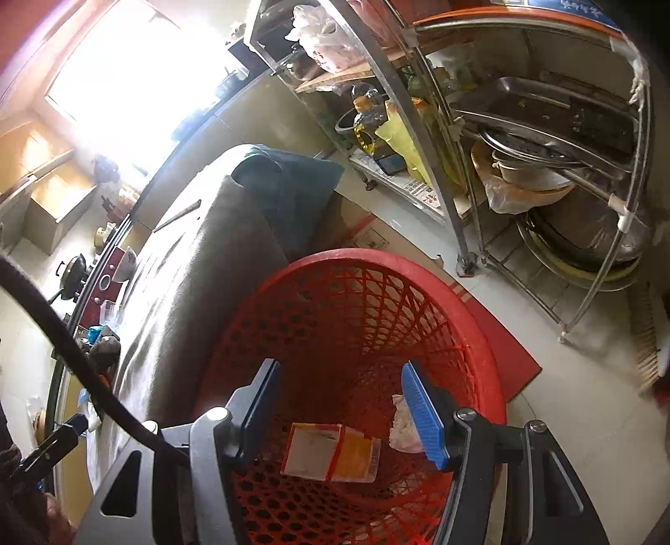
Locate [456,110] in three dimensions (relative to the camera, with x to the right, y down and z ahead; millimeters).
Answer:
(177, -282, 286)

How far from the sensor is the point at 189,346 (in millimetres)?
167

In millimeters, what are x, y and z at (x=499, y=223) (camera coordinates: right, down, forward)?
(456, -206, 614)

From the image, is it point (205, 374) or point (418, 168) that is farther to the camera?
point (418, 168)

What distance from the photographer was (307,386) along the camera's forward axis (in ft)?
0.73

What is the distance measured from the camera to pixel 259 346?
198 millimetres

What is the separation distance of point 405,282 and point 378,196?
1.02 meters

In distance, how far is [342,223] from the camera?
0.41m

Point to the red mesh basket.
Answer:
(478, 337)

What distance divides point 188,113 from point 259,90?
1.616 ft

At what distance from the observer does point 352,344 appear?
223 millimetres

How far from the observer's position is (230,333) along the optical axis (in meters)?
0.18

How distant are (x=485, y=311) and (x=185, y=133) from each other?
177.7 cm

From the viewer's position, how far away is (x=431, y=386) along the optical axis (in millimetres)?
90

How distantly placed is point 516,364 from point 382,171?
0.78 metres

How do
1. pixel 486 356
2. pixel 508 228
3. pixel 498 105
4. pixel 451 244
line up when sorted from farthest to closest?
pixel 451 244 > pixel 508 228 > pixel 498 105 > pixel 486 356

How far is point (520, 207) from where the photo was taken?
14.01 inches

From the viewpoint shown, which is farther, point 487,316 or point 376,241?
point 376,241
